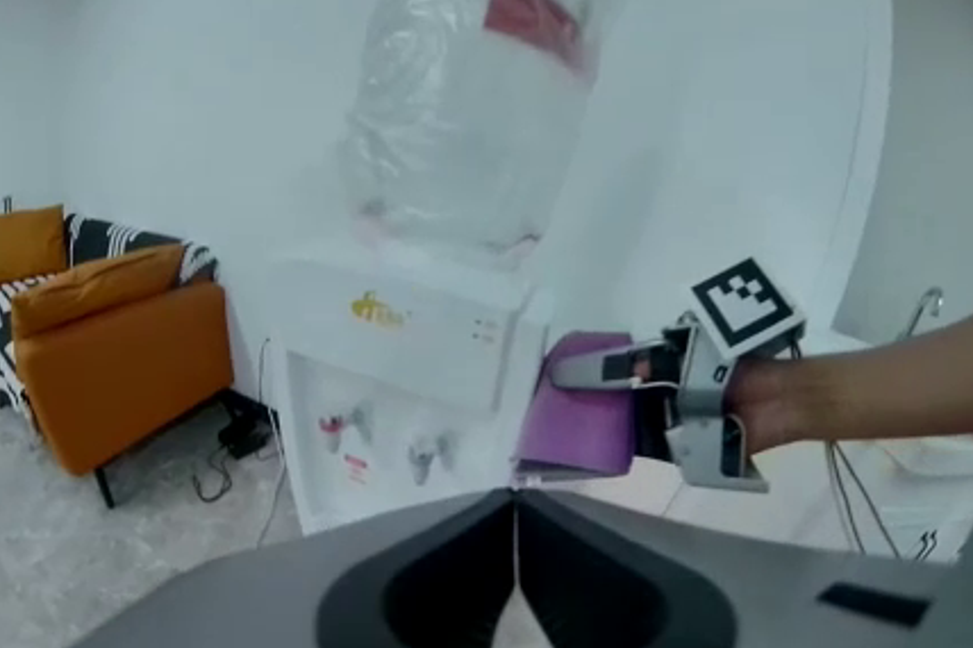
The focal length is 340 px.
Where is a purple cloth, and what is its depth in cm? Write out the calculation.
Position in the image: (578, 433)
Edge pixels: (530, 404), (630, 404)
Apparent size = 630 − 530 = 100 px
Physical size ≈ 8.5 cm
Depth = focal length × physical size / apparent size = 340 × 8.5 / 100 = 28.9 cm
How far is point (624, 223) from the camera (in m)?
0.74
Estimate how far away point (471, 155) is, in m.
0.32
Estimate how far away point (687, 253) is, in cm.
74.3
